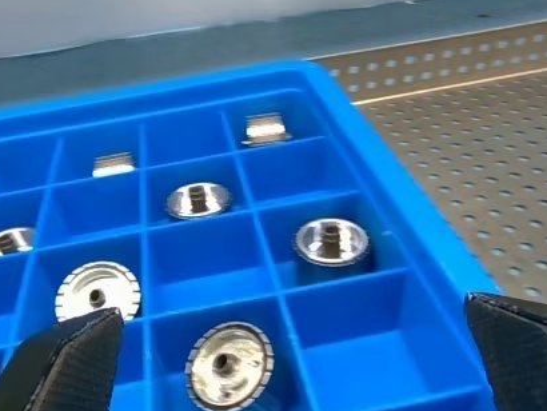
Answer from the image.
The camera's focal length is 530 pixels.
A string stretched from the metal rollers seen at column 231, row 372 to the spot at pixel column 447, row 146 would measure 237 mm.
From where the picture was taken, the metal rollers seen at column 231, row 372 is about 180 mm away.
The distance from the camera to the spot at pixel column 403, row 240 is 199 mm.
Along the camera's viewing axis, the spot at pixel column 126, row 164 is 286 mm out.
